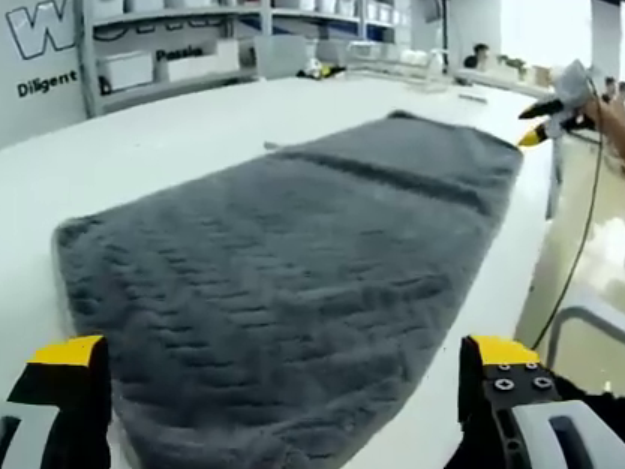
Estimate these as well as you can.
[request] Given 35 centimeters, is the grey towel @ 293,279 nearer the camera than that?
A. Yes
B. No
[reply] A
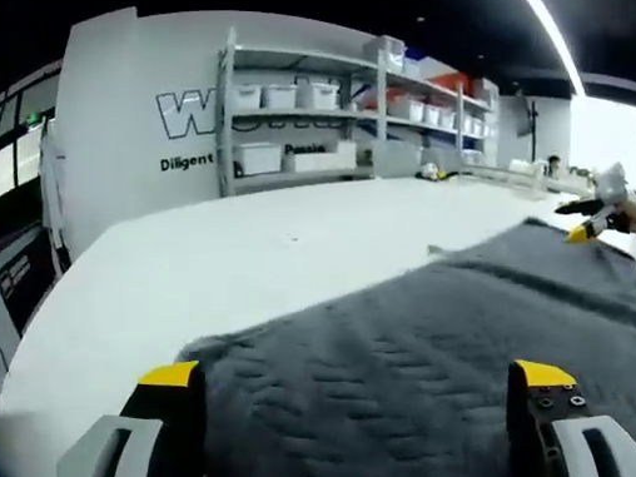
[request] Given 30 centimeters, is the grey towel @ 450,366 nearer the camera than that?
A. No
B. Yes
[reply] B
